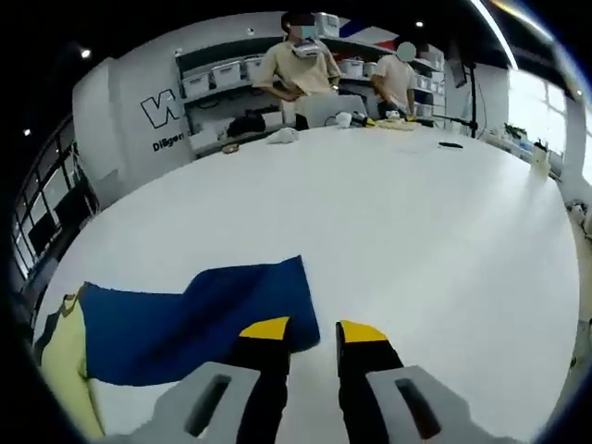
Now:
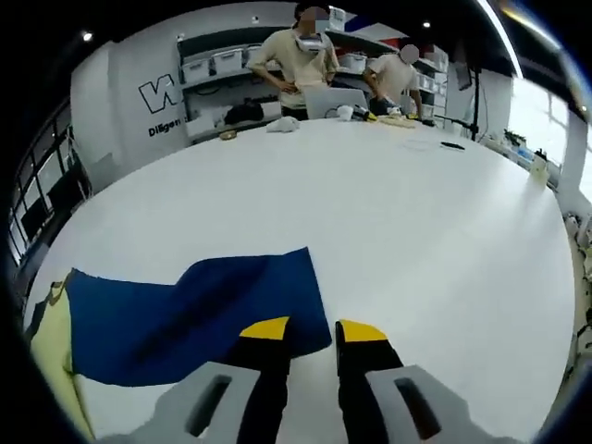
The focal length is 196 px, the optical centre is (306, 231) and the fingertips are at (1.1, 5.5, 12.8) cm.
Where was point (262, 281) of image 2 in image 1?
[260, 288]
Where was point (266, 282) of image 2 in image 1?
[264, 289]
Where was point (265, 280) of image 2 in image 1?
[262, 287]
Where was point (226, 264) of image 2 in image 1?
[228, 273]
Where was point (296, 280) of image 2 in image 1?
[291, 286]
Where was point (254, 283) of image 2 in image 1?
[251, 288]
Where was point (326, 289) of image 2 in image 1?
[318, 292]
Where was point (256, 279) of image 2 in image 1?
[255, 286]
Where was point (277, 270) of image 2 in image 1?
[274, 277]
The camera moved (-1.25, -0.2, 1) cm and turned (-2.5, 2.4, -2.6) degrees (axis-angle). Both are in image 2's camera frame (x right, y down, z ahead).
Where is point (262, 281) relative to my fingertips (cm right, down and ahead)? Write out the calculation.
Match in image 1: (260, 288)
Lens distortion: too large to triangulate
Depth ≈ 14.0 cm
Right of the camera ≈ -3.3 cm
Down from the camera ≈ 3.7 cm
Offset = (right, down, depth) - fingertips = (-3.3, 3.7, 14.0) - (1.1, 5.5, 12.8) = (-4.4, -1.8, 1.2) cm
Would the fingertips close on that exact spot? maybe
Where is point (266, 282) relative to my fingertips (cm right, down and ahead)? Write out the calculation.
Match in image 1: (264, 289)
Lens distortion: too large to triangulate
Depth ≈ 14.0 cm
Right of the camera ≈ -2.9 cm
Down from the camera ≈ 3.8 cm
Offset = (right, down, depth) - fingertips = (-2.9, 3.8, 14.0) - (1.1, 5.5, 12.8) = (-4.0, -1.7, 1.2) cm
Would the fingertips close on that exact spot? maybe
